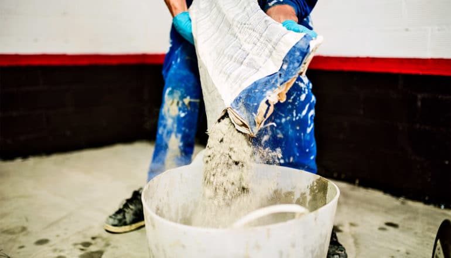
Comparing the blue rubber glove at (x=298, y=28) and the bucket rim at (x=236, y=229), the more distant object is the blue rubber glove.
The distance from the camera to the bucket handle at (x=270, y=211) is 0.914m.
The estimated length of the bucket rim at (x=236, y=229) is 0.400m.
